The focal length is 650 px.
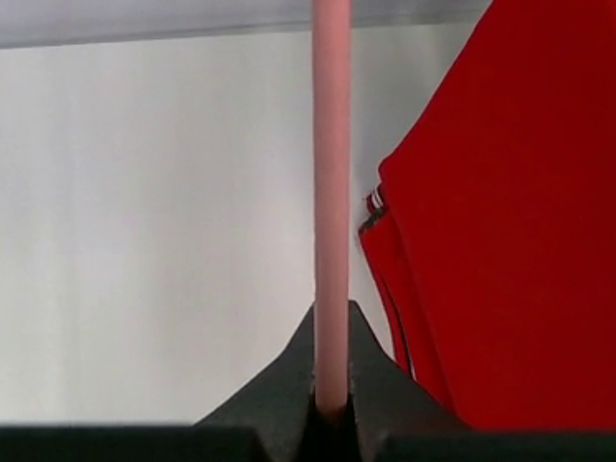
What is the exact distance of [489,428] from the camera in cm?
39.5

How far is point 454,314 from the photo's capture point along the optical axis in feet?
1.331

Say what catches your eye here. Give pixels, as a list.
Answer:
- bare pink hanger (332, 162)

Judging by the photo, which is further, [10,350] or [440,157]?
[10,350]

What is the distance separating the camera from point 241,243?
0.522 meters

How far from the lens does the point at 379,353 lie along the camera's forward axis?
4.22 inches

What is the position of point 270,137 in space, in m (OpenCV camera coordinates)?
(-0.032, -0.079, 0.548)

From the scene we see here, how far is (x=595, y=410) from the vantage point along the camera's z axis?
1.012 feet

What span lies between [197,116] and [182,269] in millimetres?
132

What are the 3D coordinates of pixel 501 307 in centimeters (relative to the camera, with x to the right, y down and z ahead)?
(11.0, 4.4, 36.1)

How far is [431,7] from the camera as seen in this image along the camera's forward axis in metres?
0.591

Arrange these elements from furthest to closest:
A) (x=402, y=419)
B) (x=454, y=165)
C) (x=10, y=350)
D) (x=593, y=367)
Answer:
1. (x=10, y=350)
2. (x=454, y=165)
3. (x=593, y=367)
4. (x=402, y=419)

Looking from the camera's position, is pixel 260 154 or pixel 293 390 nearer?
pixel 293 390

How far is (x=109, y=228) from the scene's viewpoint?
51.9cm

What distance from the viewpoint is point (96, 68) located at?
554mm

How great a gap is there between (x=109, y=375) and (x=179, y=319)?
6.5 cm

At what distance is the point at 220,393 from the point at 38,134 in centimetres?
25.8
